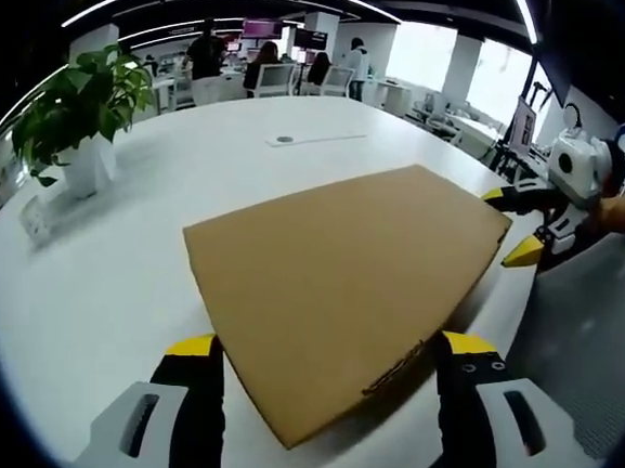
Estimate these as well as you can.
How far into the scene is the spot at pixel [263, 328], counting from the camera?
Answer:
9.7 cm
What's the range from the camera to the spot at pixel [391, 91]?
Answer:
396.5 cm
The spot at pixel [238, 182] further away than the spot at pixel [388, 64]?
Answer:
nope
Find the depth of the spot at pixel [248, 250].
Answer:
13.4 cm
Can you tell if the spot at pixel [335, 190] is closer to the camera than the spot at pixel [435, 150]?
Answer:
yep
